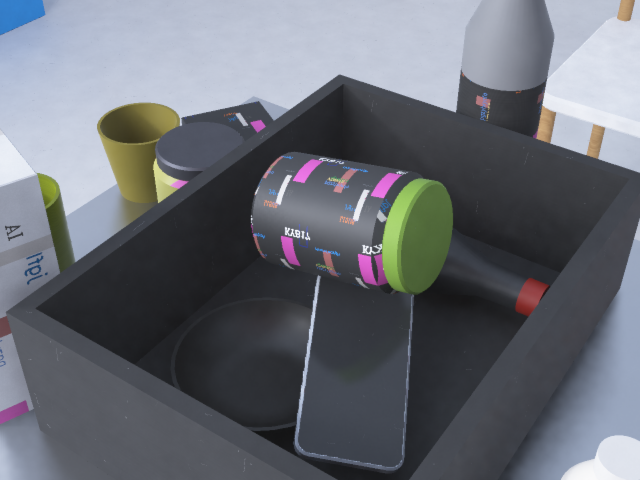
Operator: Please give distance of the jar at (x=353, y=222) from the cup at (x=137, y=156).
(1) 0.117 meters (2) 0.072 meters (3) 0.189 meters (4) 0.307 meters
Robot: 4
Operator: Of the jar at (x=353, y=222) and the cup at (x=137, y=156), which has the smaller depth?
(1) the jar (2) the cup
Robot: 1
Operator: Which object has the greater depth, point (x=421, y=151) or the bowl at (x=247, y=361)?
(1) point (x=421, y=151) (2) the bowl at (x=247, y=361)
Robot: 1
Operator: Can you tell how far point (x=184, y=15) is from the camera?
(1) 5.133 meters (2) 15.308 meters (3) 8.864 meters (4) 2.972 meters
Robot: 4
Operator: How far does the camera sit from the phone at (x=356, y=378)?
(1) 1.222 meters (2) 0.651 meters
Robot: 2
